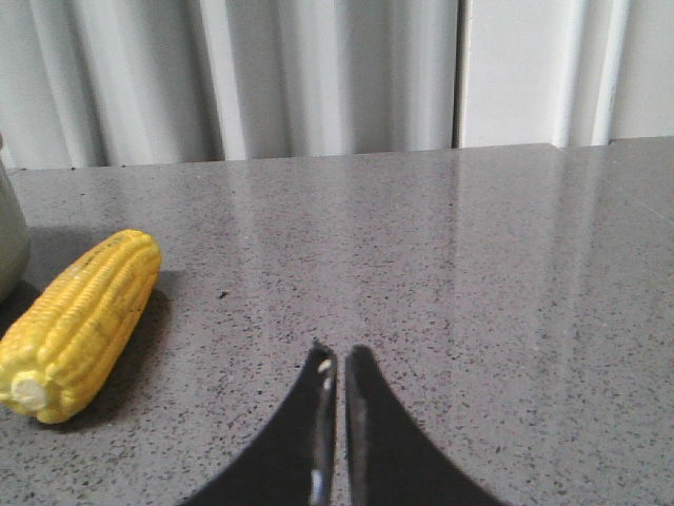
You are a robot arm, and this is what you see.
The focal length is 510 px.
Has the spot at (500, 431) got more than 100 millimetres of space between it and the camera? Answer yes or no.
Answer:
yes
Is the spot at (189, 187) nearer the camera than the spot at (282, 109) is? Answer yes or no.
Answer:
yes
Compute the depth of the spot at (82, 453) in camera coordinates.
Answer:
about 234 millimetres
Which of these two is further from the camera: the spot at (70, 294), the spot at (353, 148)?
Answer:
the spot at (353, 148)
If you measured straight from the spot at (500, 431) to the spot at (282, 109) with a ruler, what would you get?
Answer:
about 534 millimetres
